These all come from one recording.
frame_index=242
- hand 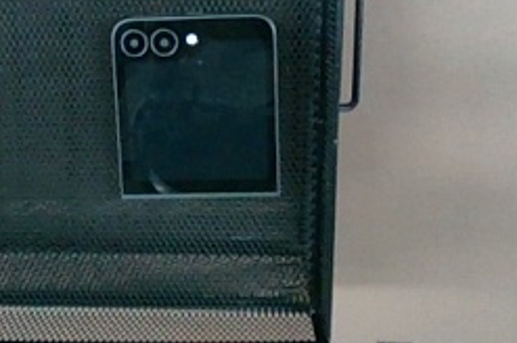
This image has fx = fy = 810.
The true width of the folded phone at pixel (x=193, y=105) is 7.1 cm.
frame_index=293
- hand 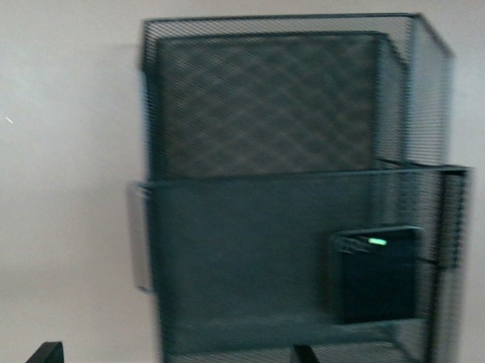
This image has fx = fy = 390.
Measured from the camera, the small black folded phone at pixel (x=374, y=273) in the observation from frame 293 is 31.4 cm away.
